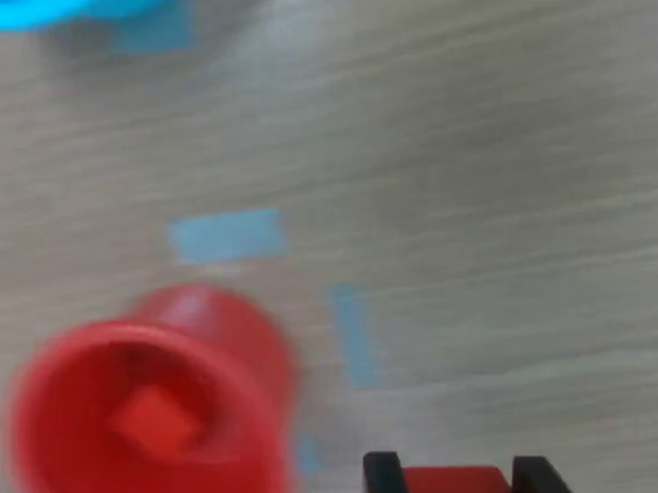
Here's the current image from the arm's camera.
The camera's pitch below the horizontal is 74 degrees.
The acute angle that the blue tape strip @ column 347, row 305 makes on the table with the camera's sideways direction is 78 degrees.
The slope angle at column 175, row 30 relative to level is 1 degree.
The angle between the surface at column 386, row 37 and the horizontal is 0 degrees.
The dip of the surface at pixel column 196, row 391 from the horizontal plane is 87 degrees.
